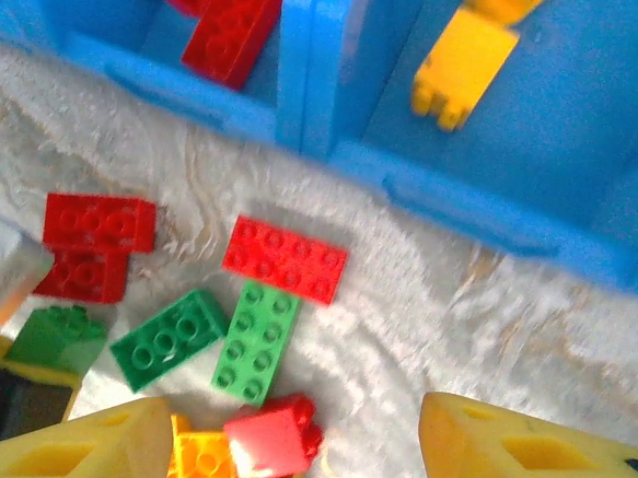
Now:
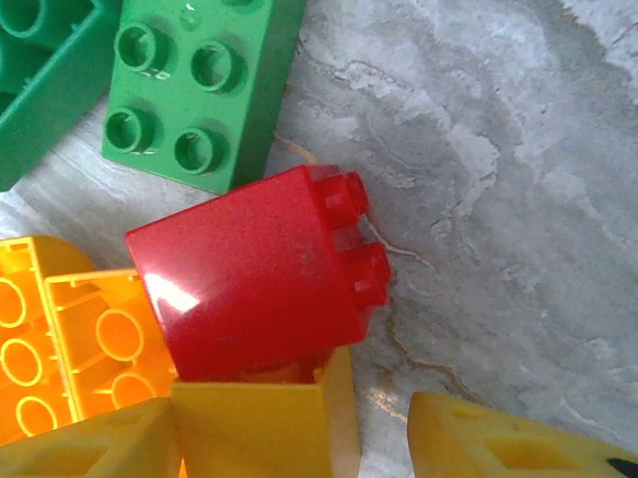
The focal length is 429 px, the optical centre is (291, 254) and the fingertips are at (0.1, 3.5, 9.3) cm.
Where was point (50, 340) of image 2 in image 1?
[175, 463]
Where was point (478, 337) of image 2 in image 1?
[359, 468]
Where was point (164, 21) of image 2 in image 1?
[243, 343]
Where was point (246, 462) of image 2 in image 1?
out of view
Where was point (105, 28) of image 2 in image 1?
[219, 342]
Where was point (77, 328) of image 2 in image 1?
[187, 458]
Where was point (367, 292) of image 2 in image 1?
[311, 453]
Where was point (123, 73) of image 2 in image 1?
[224, 358]
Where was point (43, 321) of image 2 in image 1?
[173, 453]
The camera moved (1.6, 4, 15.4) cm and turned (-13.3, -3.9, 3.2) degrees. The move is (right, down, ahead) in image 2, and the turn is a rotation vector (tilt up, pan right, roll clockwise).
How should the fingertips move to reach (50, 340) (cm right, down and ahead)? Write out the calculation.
Match in image 1: (175, 463)
Lens distortion: small
With the camera's turn undone = (175, 463) rotated by (13.3, 3.9, -3.2) degrees = (222, 353)
Parallax in x = 222 - 50 = 172 px
Pixels from centre = 222 - 291 = -69 px
Depth = (focal length × move right - pixels from centre × move ahead) / parallax = (429 × 1.6 - (-69) × 15.4) / 172 = (686.4 - (-1062.6)) / 172 = 1749 / 172 = 10.2 cm
Right of the camera = (x - centre x) × depth / focal length = (50 - 291) × 10.2 / 429 = -5.7 cm
Down from the camera = (y - centre y) × depth / focal length = (340 - 254) × 10.2 / 429 = 2.0 cm
Offset = (right, down, depth) - fingertips = (-5.7, 2.0, 10.2) - (0.1, 3.5, 9.3) = (-5.8, -1.5, 0.9) cm
Between the fingers? no
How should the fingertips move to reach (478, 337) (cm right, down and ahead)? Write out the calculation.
Match in image 1: (359, 468)
Lens distortion: small
With the camera's turn undone = (359, 468) rotated by (13.3, 3.9, -3.2) degrees = (391, 352)
Parallax in x = 391 - 478 = -87 px
Pixels from centre = 391 - 291 = 100 px
Depth = (focal length × move right - pixels from centre × move ahead) / parallax = (429 × 1.6 - 100 × 15.4) / (-87) = (686.4 - 1540) / (-87) = -853.6 / (-87) = 9.8 cm
Right of the camera = (x - centre x) × depth / focal length = (478 - 291) × 9.8 / 429 = 4.3 cm
Down from the camera = (y - centre y) × depth / focal length = (337 - 254) × 9.8 / 429 = 1.9 cm
Offset = (right, down, depth) - fingertips = (4.3, 1.9, 9.8) - (0.1, 3.5, 9.3) = (4.2, -1.6, 0.5) cm
Between the fingers? maybe
